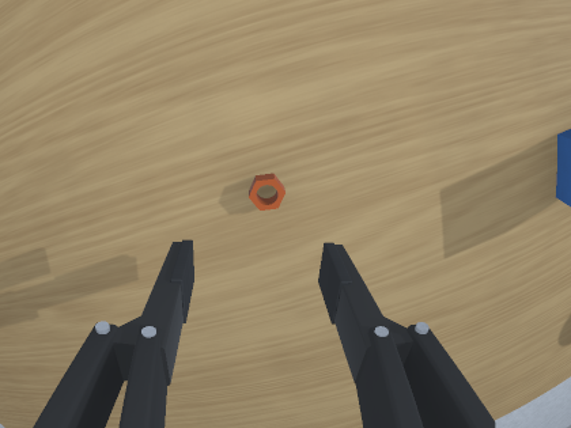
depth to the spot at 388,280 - 26 centimeters
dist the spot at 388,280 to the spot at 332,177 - 10 centimeters
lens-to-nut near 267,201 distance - 21 centimeters
